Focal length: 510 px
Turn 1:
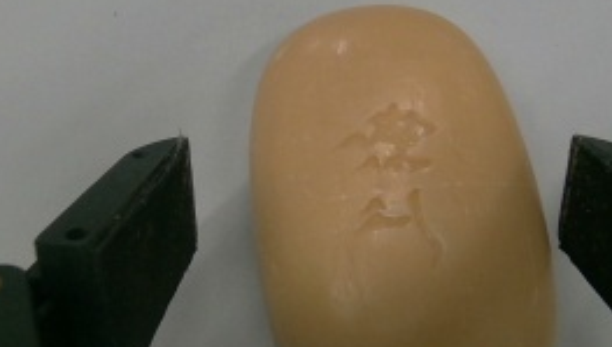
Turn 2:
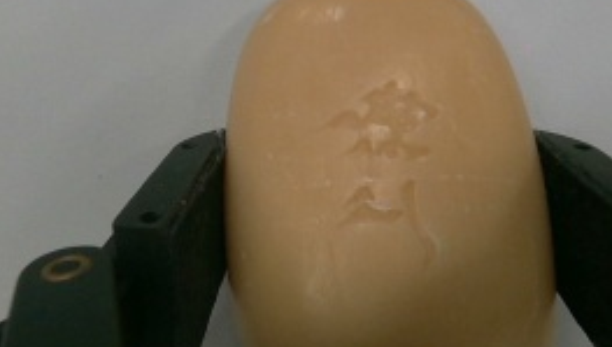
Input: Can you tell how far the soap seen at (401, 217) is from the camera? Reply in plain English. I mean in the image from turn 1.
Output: The camera is 3.6 inches from the soap seen at (401, 217).
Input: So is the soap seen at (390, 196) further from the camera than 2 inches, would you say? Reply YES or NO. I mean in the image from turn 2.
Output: YES
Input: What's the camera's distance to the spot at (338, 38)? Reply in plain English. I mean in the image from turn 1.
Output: Maybe 4.2 inches.
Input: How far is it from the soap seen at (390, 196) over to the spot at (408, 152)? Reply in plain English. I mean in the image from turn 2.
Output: roughly 0.3 inches
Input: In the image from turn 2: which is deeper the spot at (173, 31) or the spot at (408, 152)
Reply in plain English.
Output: The spot at (173, 31) is further away.
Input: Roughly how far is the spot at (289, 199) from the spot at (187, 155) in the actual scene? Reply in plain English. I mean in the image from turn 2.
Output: approx 0.9 inches
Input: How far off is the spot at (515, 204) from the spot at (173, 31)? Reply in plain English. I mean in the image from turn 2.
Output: Somewhere around 3.4 inches.
